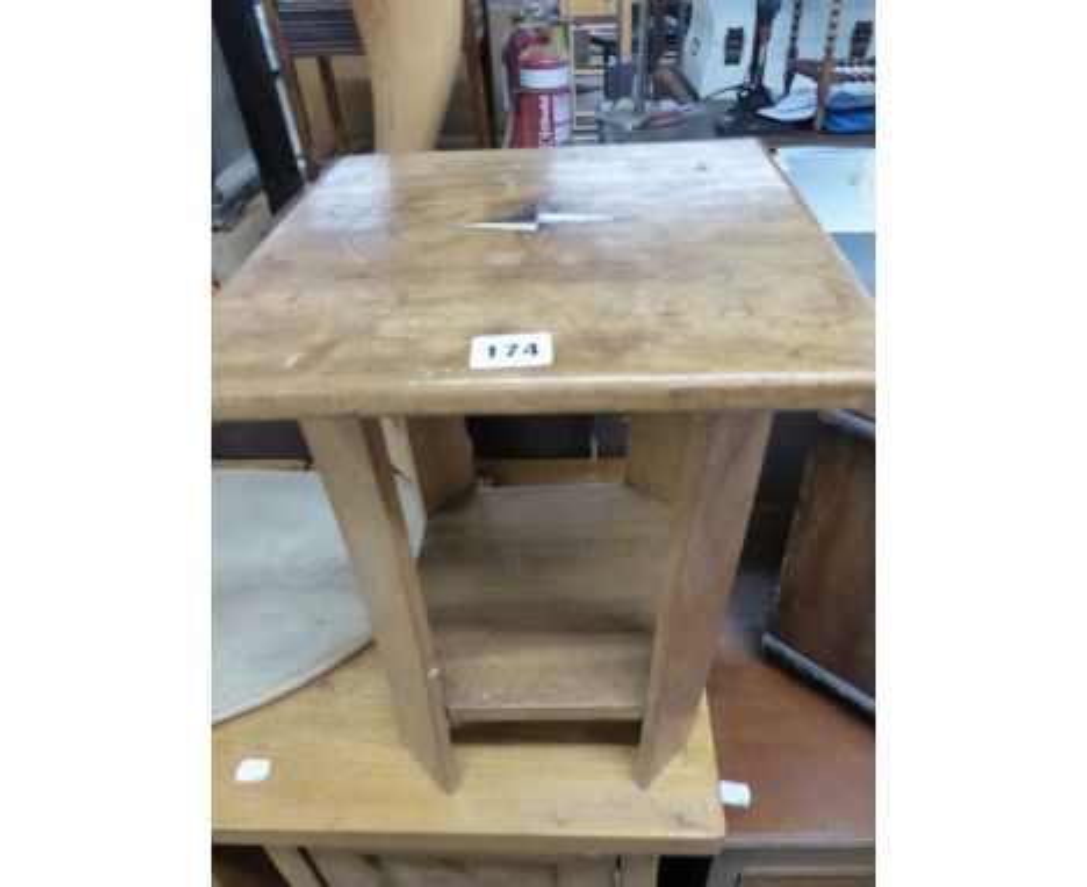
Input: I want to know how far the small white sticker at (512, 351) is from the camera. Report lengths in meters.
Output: Approx. 0.46 m
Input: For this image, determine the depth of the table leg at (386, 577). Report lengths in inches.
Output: Approx. 24 in
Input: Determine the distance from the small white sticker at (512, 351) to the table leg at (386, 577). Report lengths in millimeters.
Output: Approx. 230 mm
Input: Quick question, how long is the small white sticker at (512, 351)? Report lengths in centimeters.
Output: Approx. 4 cm
